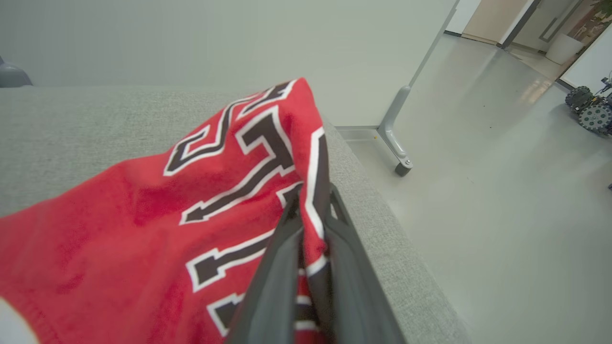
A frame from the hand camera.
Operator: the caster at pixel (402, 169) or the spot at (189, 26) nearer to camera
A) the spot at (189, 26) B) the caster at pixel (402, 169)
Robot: A) the spot at (189, 26)
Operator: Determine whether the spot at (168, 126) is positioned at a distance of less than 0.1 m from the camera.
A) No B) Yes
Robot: A) No
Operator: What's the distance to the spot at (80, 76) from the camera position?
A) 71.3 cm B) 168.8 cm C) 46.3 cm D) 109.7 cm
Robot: C) 46.3 cm
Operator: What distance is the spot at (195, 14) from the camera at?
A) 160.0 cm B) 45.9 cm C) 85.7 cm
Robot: B) 45.9 cm
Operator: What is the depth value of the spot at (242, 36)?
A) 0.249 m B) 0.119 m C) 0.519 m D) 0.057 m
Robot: C) 0.519 m
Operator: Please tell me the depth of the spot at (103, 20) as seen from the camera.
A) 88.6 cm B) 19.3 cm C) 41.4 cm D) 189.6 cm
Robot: C) 41.4 cm
